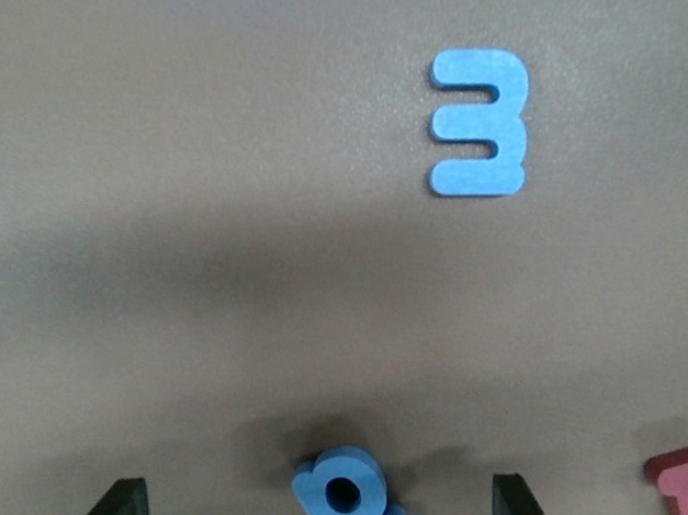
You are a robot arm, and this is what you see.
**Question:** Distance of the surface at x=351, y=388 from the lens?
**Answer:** 16.2 centimetres or so.

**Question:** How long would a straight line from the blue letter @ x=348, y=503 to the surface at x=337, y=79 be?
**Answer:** Around 11.6 centimetres.

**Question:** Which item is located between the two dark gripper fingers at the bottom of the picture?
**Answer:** A blue piece with a round hole

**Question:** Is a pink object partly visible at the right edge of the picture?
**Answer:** Yes, a pink object is partly visible there.

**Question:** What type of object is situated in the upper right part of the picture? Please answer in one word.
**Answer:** Letter

